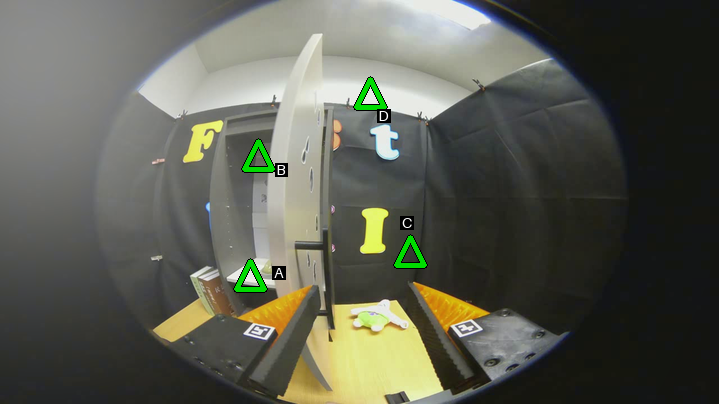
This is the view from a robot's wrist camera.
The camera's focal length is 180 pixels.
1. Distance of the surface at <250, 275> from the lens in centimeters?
51.8 centimetres
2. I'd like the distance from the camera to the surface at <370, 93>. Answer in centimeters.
105.6 centimetres
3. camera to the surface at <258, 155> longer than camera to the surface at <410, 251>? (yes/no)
No
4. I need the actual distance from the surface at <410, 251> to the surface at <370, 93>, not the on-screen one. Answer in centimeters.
127.2 centimetres
